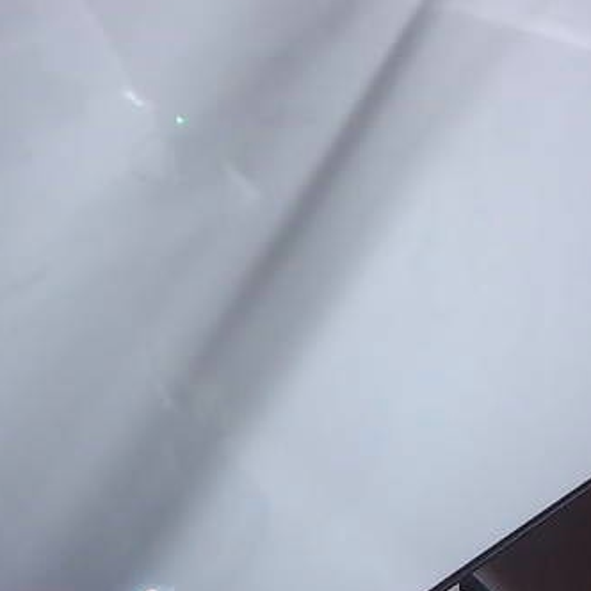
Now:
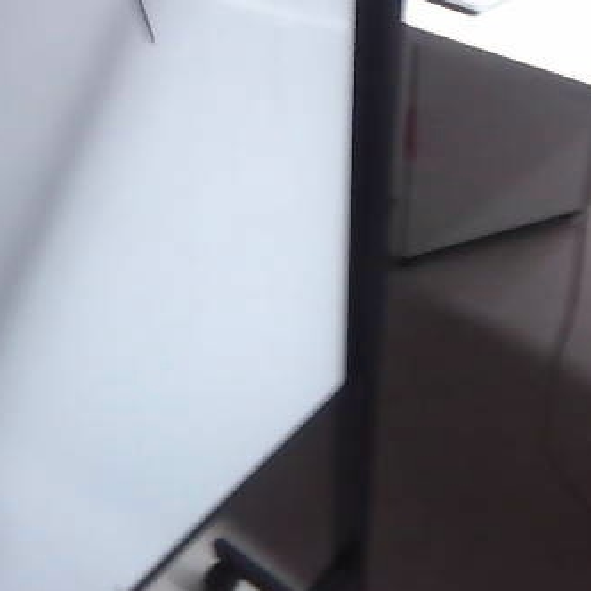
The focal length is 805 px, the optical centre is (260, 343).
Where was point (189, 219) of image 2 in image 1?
[538, 261]
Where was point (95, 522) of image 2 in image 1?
[398, 534]
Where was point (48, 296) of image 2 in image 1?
[406, 321]
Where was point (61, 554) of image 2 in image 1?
[366, 558]
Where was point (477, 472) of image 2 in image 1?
out of view
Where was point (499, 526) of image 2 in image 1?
out of view
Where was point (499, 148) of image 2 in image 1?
out of view
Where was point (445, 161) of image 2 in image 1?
out of view
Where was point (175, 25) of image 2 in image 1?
[564, 81]
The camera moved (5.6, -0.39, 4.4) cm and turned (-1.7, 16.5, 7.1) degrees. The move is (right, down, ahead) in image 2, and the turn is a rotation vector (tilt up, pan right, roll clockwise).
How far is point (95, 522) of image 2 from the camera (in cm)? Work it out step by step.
Same point in image 1: (398, 534)
Lens distortion: small
Corrected for the turn = (398, 534) rotated by (1.7, -16.5, -7.1) degrees = (186, 503)
Disparity in x = 186 - 95 = 91 px
Pixels from centre = 186 - 260 = -74 px
Depth = (focal length * move right - pixels from centre * move ahead) / disparity = (805 * 5.6 - (-74) * 4.4) / 91 = (4508 - (-325.6)) / 91 = 4833.6 / 91 = 53.1 cm
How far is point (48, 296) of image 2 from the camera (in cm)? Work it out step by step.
Same point in image 1: (406, 321)
Lens distortion: small
Corrected for the turn = (406, 321) rotated by (1.7, -16.5, -7.1) degrees = (168, 294)
Disparity in x = 168 - 48 = 120 px
Pixels from centre = 168 - 260 = -92 px
Depth = (focal length * move right - pixels from centre * move ahead) / disparity = (805 * 5.6 - (-92) * 4.4) / 120 = (4508 - (-404.8)) / 120 = 4912.8 / 120 = 40.9 cm
